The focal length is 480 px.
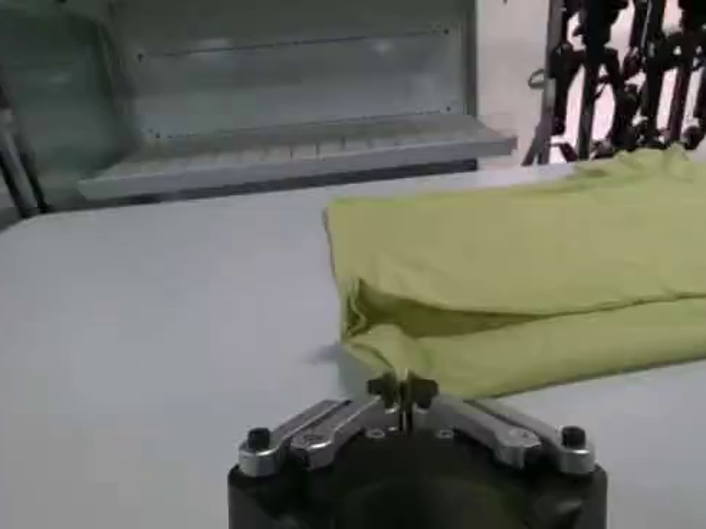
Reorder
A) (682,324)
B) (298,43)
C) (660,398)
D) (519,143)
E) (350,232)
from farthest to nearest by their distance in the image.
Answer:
(298,43)
(519,143)
(350,232)
(682,324)
(660,398)

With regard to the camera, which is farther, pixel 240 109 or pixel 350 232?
pixel 240 109

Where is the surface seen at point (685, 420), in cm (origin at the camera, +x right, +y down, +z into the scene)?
(14.1, 6.6, 19.4)

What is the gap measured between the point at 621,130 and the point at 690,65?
31.6cm

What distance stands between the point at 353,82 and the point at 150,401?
1.19 meters

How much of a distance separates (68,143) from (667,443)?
3.660 ft

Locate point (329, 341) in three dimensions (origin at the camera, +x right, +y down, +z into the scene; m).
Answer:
(-0.013, 0.044, 0.272)

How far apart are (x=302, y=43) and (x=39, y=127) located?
647 millimetres

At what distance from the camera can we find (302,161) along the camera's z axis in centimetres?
99.4

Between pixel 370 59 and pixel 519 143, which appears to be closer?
pixel 519 143

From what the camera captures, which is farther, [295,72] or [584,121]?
[295,72]

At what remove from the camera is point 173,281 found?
0.36 m

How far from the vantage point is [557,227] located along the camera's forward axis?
0.39m

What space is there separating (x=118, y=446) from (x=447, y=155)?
0.91m

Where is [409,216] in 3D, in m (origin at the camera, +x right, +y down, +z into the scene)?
(0.053, -0.045, 0.443)

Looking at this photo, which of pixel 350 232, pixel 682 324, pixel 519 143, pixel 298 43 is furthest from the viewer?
pixel 298 43

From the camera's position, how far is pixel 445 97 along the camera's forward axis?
131.6cm

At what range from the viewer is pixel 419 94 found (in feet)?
4.29

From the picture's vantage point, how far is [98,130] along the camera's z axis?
3.700 ft

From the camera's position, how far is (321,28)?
4.015 ft

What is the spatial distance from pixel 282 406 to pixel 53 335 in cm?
17.8

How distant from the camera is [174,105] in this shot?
1271 mm

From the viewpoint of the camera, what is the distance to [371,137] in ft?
3.67
